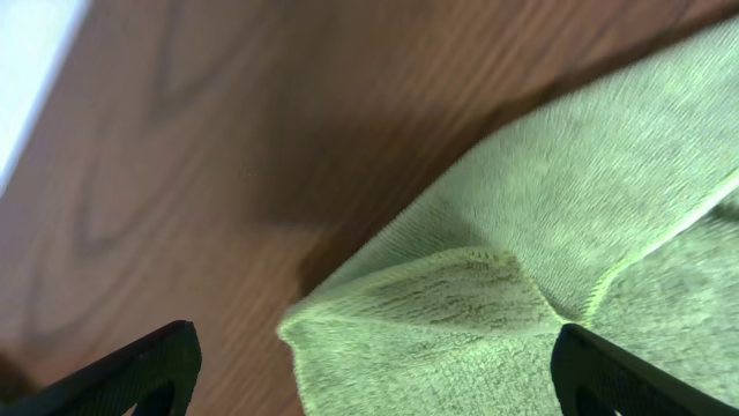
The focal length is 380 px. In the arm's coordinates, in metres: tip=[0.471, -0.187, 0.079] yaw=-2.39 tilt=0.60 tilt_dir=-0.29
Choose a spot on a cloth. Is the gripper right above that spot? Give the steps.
Cloth: at (570, 229)
Spot straight below the gripper: (411, 305)
Offset right in the picture ≈ 0.058 m
Offset up in the picture ≈ 0.030 m
Picture right, in the arm's axes = (cos(yaw), sin(yaw)) = (cos(-2.39), sin(-2.39)) = (-0.731, -0.683)
Picture up, in the arm's axes = (-sin(yaw), cos(yaw)) = (0.683, -0.731)
Move = offset right * picture right + offset up * picture up = 0.058 * (-0.731, -0.683) + 0.030 * (0.683, -0.731) = (-0.022, -0.062) m
Target = tip + move = (0.471, -0.187) + (-0.022, -0.062) = (0.449, -0.249) m
Distance to move = sqrt((-0.022)^2 + (-0.062)^2) = 0.066 m
Lined up (within 0.02 m)? 0.066 >= 0.02, so no
